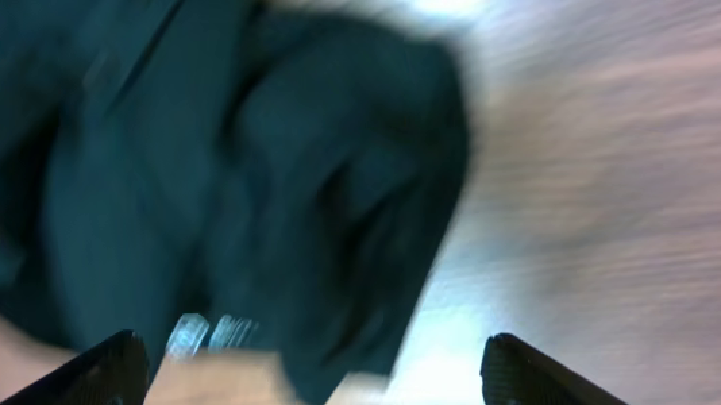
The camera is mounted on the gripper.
In the wrist cam, what up/down offset separates the end effector's pointing axis from the dark cloth at (199,143)?
up 0.1 cm

If you want to line up with the dark cloth at (199,143), is it a left or a right move?
left

Along the approach axis, how far is the dark cloth at (199,143) ahead of the jaws?
14.5 cm

